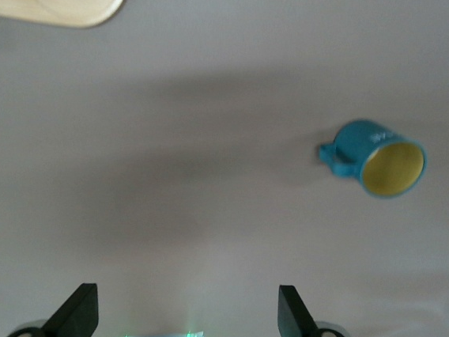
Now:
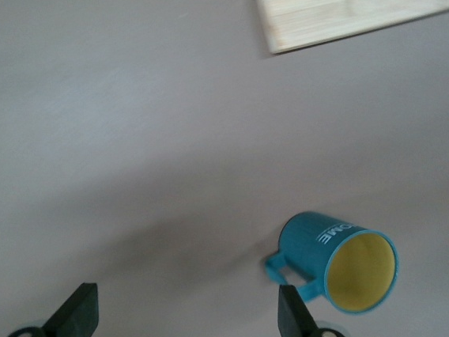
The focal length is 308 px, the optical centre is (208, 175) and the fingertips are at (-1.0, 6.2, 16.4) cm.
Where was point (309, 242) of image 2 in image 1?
[360, 139]
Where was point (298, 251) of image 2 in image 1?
[349, 144]
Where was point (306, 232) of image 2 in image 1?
[360, 133]
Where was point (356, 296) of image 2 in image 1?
[383, 184]
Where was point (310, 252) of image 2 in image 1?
[358, 146]
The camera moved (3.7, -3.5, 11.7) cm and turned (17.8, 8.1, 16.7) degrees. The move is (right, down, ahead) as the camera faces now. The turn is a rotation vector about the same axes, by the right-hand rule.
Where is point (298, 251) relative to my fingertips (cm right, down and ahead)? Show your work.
Match in image 1: (349, 144)
Lens distortion: small
Corrected for the turn = (349, 144) rotated by (-17.8, -8.1, -16.7) degrees = (299, 207)
Shift in y = 207 − 251 = -44 px
Pixels from centre = 207 − 175 = 32 px
Depth = (focal length × move down − pixels from centre × move ahead) / shift = (308 × (-3.5) − 32 × 11.7) / (-44) = (-1078 − 374.4) / (-44) = -1452.4 / (-44) = 33.0 cm
Right of the camera ≈ 9.7 cm
Down from the camera ≈ 8.3 cm
From the fingertips = (right, down, depth) − fingertips = (9.7, 8.3, 33.0) − (-1.0, 6.2, 16.4) = (10.7, 2.1, 16.6) cm
Is that point where the fingertips would close? no
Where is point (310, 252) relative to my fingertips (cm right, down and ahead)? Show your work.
Match in image 1: (358, 146)
Lens distortion: small
Corrected for the turn = (358, 146) rotated by (-17.8, -8.1, -16.7) degrees = (307, 206)
Shift in y = 206 − 252 = -46 px
Pixels from centre = 206 − 175 = 31 px
Depth = (focal length × move down − pixels from centre × move ahead) / shift = (308 × (-3.5) − 31 × 11.7) / (-46) = (-1078 − 362.7) / (-46) = -1440.7 / (-46) = 31.3 cm
Right of the camera ≈ 10.4 cm
Down from the camera ≈ 8.0 cm
From the fingertips = (right, down, depth) − fingertips = (10.4, 8.0, 31.3) − (-1.0, 6.2, 16.4) = (11.4, 1.8, 14.9) cm
Is that point where the fingertips would close? no
